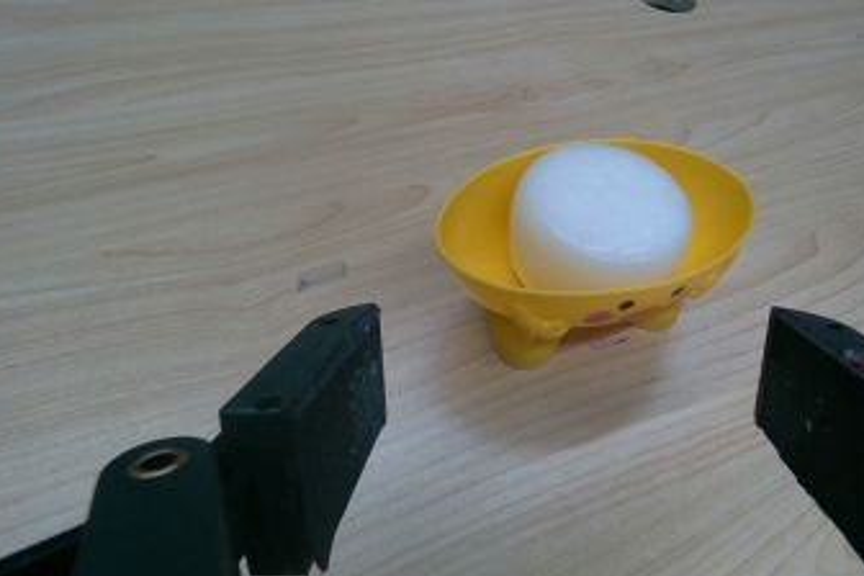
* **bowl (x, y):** column 479, row 230
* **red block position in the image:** not in frame
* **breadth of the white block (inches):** 2.5
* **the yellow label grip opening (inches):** not found
